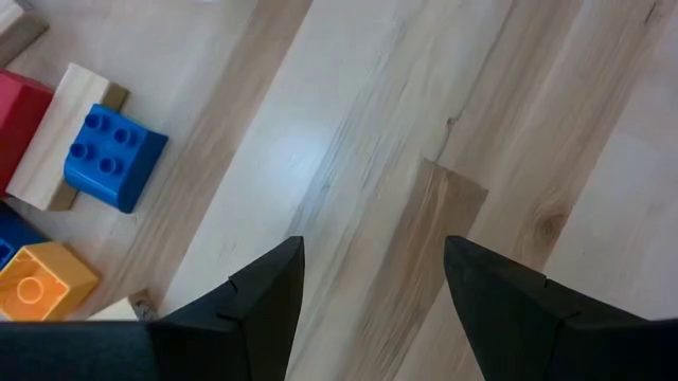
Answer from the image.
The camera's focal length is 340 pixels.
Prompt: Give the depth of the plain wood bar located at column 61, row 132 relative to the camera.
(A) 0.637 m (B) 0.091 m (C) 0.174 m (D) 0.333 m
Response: (C)

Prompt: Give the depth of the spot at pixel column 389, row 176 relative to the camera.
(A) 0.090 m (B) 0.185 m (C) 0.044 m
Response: (B)

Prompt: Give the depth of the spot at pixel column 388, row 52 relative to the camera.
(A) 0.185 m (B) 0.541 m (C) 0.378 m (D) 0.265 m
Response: (A)

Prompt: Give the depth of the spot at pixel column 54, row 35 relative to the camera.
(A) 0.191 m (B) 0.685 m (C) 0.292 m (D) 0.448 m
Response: (A)

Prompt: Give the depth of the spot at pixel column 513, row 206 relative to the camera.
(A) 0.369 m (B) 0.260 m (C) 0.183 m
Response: (C)

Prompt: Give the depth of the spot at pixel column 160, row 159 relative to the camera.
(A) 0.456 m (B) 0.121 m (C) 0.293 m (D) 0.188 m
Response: (D)

